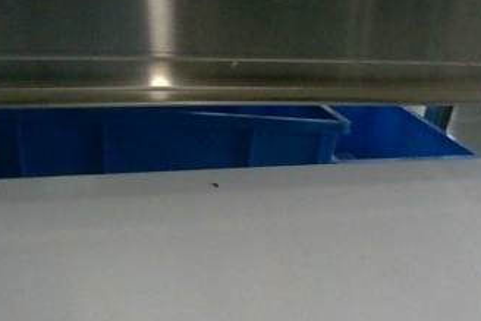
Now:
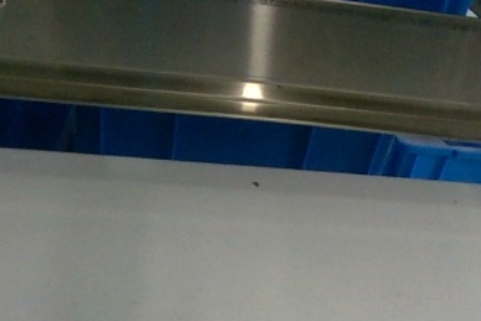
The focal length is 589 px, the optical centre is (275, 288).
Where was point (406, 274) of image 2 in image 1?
[399, 251]
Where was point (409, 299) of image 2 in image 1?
[410, 275]
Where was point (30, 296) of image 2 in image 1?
out of view
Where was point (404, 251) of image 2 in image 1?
[389, 229]
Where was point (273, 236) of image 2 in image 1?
[247, 233]
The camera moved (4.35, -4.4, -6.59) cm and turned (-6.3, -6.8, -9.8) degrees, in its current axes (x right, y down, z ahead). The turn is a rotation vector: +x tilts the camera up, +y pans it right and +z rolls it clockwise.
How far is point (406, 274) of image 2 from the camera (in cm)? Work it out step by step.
Match in image 1: (399, 251)
Lens distortion: small
Without the rotation = (399, 251) rotated by (6.3, 6.8, 9.8) degrees = (486, 212)
Disparity in x = 486 - 406 = 80 px
Pixels from centre = 486 - 275 = 211 px
Depth = (focal length * move right - pixels from centre * move ahead) / disparity = (589 * 4.35 - 211 * (-6.59)) / 80 = (2562.15 - (-1390.49)) / 80 = 3952.64 / 80 = 49.4 cm
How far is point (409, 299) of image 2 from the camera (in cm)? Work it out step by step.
Match in image 1: (410, 275)
Lens distortion: small
Without the rotation = (410, 275) rotated by (6.3, 6.8, 9.8) degrees = (493, 239)
Disparity in x = 493 - 409 = 84 px
Pixels from centre = 493 - 275 = 218 px
Depth = (focal length * move right - pixels from centre * move ahead) / disparity = (589 * 4.35 - 218 * (-6.59)) / 84 = (2562.15 - (-1436.62)) / 84 = 3998.77 / 84 = 47.6 cm
